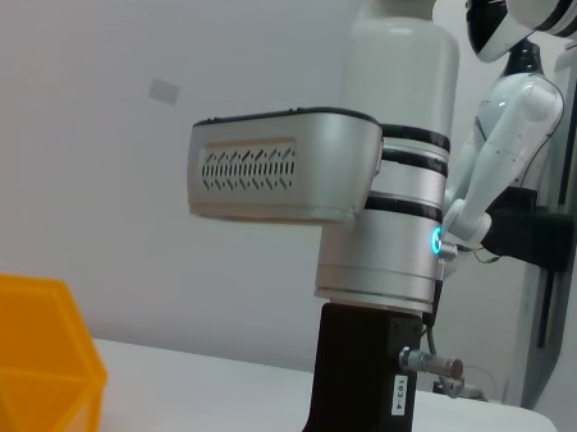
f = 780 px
Q: Identify the one closer to the camera: the point at x=44, y=24 or the point at x=544, y=401.
A: Measured from the camera, the closer of the point at x=44, y=24 and the point at x=544, y=401 is the point at x=44, y=24.
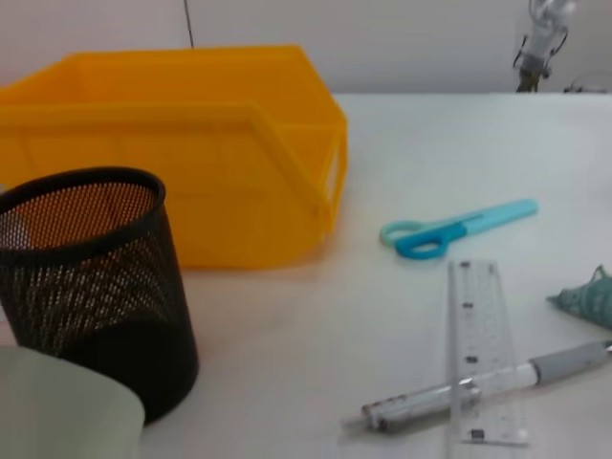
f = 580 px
Q: Identify the one closer to the camera: the point at x=55, y=93 or the point at x=107, y=311.
A: Measured from the camera, the closer of the point at x=55, y=93 and the point at x=107, y=311 is the point at x=107, y=311.
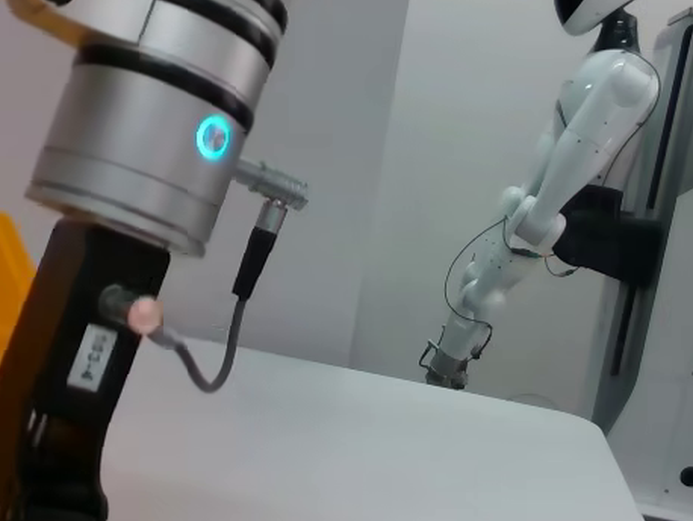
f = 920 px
Q: Identify the one closer to the camera: the point at x=450, y=90 or the point at x=149, y=417.
A: Measured from the camera, the closer of the point at x=450, y=90 and the point at x=149, y=417 is the point at x=149, y=417.
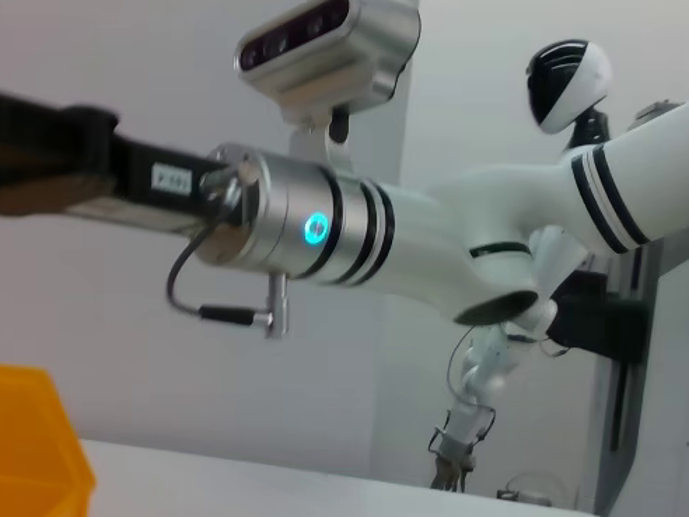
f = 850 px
Q: Identify the one closer to the camera: the point at x=387, y=143 or the point at x=569, y=2.
A: Measured from the camera, the closer of the point at x=387, y=143 and the point at x=569, y=2 is the point at x=387, y=143.
